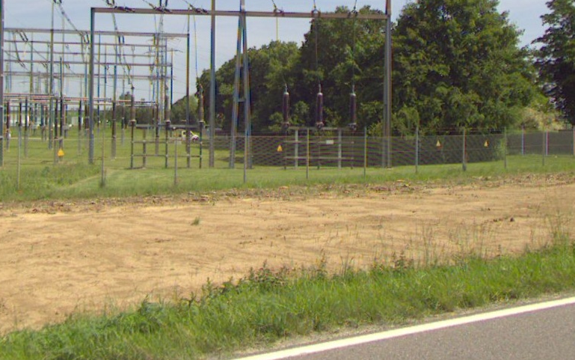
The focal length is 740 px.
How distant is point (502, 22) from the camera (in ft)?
178

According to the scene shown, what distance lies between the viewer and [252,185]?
23.4 meters

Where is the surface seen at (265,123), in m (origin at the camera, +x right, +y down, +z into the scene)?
(-2.44, -5.58, 75.85)

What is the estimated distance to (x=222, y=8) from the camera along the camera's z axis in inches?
1712

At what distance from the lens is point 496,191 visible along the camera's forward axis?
22.2m

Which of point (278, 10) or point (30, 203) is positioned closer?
point (30, 203)

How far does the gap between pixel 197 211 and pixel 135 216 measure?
5.08ft

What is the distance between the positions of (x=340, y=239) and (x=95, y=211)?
7248 mm

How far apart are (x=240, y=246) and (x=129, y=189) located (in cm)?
1116

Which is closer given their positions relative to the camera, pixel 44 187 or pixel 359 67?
pixel 44 187

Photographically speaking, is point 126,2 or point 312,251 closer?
point 312,251

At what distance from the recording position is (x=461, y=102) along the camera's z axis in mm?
51800

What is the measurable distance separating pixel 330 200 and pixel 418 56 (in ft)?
116

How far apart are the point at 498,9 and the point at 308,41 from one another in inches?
996

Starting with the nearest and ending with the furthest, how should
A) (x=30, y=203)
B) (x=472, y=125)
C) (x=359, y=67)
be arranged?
1. (x=30, y=203)
2. (x=472, y=125)
3. (x=359, y=67)

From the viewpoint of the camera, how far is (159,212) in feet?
54.6

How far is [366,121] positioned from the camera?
53.1 meters

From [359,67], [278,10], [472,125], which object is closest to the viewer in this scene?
[278,10]

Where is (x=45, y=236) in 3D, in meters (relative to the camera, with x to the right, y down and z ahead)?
(-4.22, 0.97, 12.57)

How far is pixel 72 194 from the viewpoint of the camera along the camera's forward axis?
2070 centimetres

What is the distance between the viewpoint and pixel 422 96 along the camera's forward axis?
52.3 meters

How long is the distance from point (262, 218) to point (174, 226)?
1947 millimetres

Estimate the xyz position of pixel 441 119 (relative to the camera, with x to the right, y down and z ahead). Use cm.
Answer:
(1036, -405, 5201)
